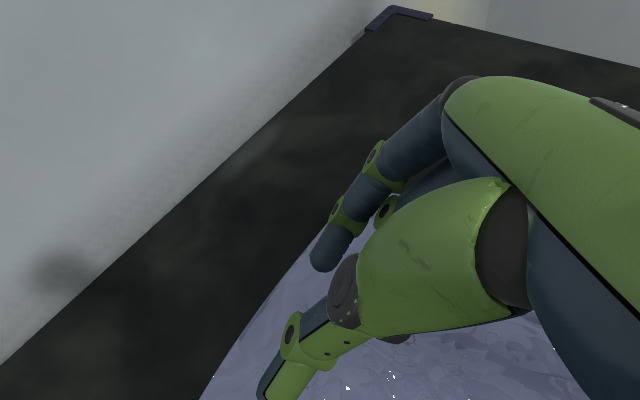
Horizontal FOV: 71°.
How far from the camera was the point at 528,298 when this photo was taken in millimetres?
76

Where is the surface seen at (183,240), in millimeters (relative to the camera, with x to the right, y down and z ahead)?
(-85, 25, 279)

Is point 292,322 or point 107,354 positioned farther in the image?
point 107,354

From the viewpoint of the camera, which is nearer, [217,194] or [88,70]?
[88,70]

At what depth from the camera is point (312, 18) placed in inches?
14.46

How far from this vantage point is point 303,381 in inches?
6.24

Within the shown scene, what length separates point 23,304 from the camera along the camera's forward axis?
0.866 feet

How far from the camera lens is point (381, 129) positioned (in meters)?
0.317

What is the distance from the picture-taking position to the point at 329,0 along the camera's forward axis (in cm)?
37.5

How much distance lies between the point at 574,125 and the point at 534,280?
0.096 ft

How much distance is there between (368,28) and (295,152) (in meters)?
0.158

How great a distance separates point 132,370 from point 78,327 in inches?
1.83

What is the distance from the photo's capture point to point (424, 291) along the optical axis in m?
0.089

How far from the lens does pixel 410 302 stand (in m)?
0.095

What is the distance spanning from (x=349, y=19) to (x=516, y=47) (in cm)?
14.7

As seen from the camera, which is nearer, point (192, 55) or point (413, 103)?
point (192, 55)

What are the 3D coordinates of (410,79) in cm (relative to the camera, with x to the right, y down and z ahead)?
(7.1, -9.4, 34.8)

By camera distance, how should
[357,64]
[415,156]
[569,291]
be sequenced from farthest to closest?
[357,64]
[415,156]
[569,291]

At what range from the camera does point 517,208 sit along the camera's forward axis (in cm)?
7.7

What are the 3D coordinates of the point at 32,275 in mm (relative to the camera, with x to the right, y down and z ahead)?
(-168, 44, 261)

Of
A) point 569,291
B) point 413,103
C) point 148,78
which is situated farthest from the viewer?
point 413,103

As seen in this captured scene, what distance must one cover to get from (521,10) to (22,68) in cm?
51.7
